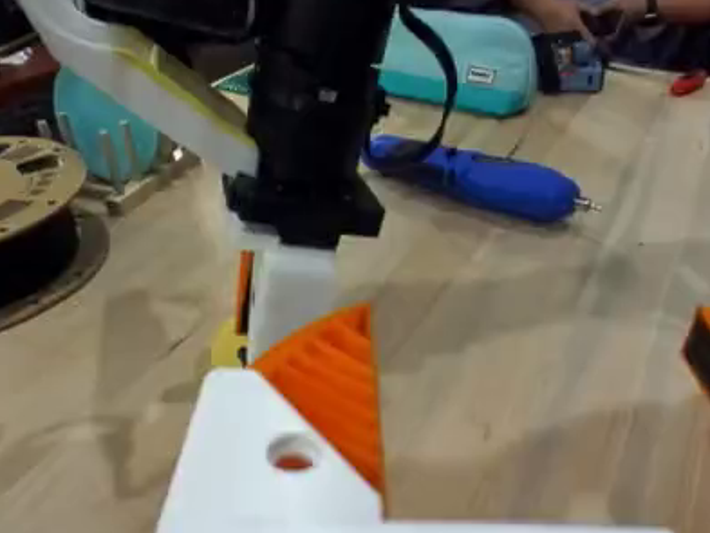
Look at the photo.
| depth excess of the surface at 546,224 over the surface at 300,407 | 16.1 inches. |
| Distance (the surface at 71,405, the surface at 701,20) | 55.2 inches. |
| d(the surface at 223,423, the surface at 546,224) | 18.5 inches. |
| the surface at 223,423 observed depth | 5.3 inches. |
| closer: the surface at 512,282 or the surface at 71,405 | The surface at 71,405. |
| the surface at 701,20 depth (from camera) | 52.3 inches. |
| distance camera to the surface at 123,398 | 15.9 inches. |
